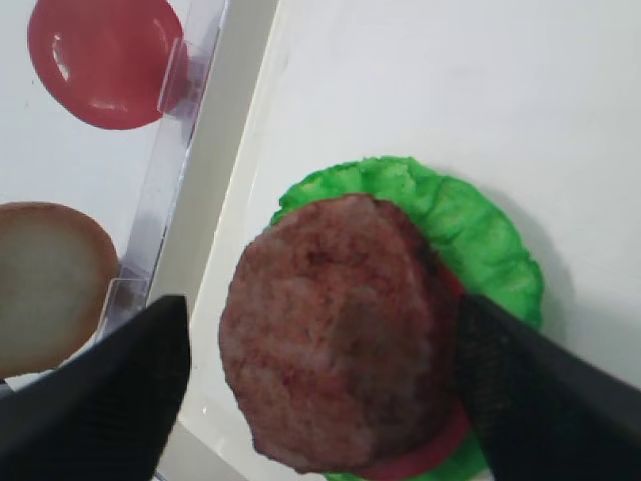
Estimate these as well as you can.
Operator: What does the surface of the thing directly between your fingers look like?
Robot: It has a bumpy, mottled surface.
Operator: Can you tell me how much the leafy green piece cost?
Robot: No, I can't tell what it cost from this photo.
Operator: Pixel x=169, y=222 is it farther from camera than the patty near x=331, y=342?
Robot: Yes.
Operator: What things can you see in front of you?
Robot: A brown patty, green lettuce, red round slices, a pale round piece with a tan rim, and clear plastic parts.
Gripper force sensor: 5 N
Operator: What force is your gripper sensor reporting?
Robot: My gripper force sensor is reporting 5 N.
